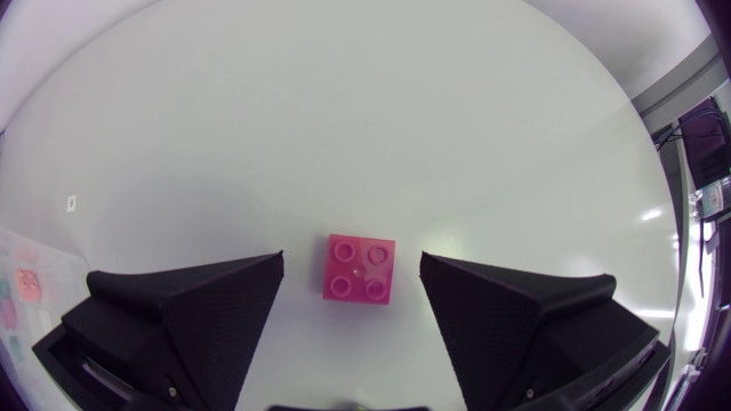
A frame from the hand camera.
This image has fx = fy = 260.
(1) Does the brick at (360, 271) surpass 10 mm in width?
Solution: yes
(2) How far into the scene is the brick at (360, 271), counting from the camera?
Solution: About 114 mm.
